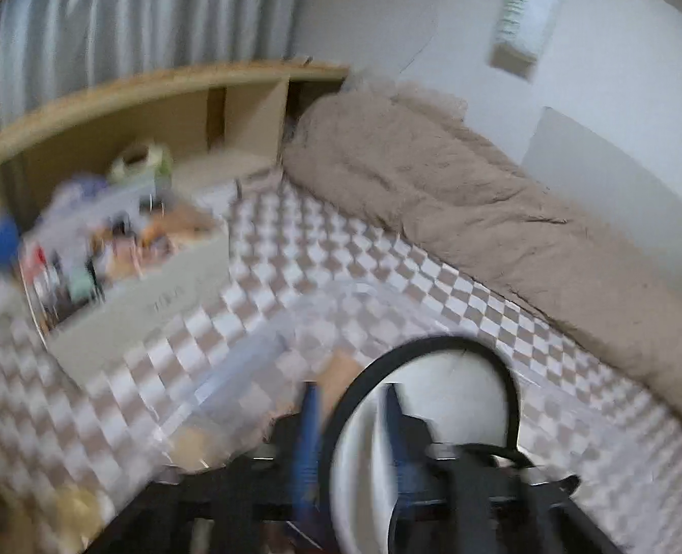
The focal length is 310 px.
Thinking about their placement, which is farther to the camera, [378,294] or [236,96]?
[236,96]

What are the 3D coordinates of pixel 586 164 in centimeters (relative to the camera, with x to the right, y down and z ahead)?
(64.9, -32.5, 61.1)

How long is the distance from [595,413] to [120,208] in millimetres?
952

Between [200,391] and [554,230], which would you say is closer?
[200,391]

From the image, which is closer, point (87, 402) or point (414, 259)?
point (87, 402)

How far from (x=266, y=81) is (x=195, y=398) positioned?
73.9 centimetres

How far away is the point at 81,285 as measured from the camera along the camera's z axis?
0.33 m

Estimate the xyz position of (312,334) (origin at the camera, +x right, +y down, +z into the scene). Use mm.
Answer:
(-43, 85, 463)

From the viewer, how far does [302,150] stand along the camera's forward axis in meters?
0.74

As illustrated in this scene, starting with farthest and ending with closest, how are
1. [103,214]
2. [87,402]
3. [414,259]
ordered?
[414,259] > [103,214] > [87,402]

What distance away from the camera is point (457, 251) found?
640 mm

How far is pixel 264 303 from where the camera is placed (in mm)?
486

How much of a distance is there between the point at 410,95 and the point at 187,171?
0.61 meters

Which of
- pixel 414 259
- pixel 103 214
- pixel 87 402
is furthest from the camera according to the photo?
pixel 414 259

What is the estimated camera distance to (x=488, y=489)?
0.06 metres

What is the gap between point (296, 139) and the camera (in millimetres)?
759

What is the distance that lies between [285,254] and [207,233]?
0.16 m

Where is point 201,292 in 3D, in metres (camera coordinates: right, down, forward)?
(-0.217, 0.021, 0.454)

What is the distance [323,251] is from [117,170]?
50.4cm

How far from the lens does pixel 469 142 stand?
2.254 ft

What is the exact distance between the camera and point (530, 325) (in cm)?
56.4

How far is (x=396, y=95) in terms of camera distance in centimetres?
71.1

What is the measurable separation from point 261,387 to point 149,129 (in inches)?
27.46
